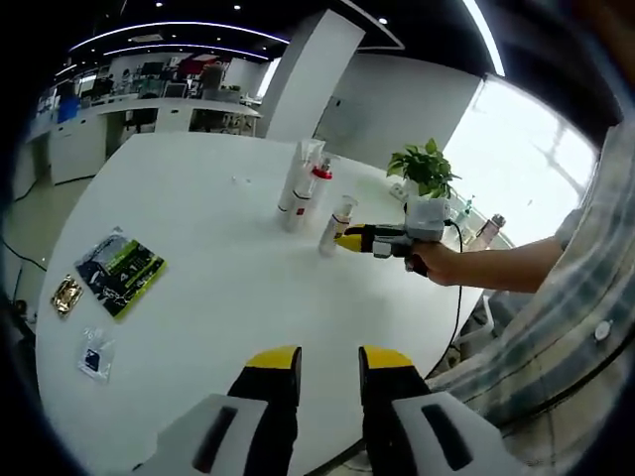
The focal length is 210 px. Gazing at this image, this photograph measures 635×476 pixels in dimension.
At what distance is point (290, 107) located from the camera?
223.0 centimetres

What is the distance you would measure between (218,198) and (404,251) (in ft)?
1.277

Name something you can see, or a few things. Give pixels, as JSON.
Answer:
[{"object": "green-and-black packet", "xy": [118, 271]}, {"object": "clear pouch", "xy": [95, 355]}]

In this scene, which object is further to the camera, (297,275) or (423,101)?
(423,101)

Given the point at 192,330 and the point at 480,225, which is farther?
the point at 480,225

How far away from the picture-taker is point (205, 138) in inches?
27.16

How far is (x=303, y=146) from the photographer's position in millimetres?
333

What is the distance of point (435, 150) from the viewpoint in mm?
943

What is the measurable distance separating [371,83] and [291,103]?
1.434 m

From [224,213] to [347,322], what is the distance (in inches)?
12.05

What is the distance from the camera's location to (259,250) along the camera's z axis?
344 millimetres

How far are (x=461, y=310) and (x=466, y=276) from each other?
0.776ft

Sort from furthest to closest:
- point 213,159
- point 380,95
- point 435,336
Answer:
point 380,95
point 213,159
point 435,336

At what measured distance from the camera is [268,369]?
0.083 m

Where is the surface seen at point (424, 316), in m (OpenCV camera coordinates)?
(0.197, 0.133, 0.380)

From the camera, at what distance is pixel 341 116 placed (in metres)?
3.015

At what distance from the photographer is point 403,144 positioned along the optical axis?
2412 mm

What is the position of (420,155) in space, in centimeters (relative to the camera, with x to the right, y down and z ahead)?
(50.6, -52.3, 97.4)
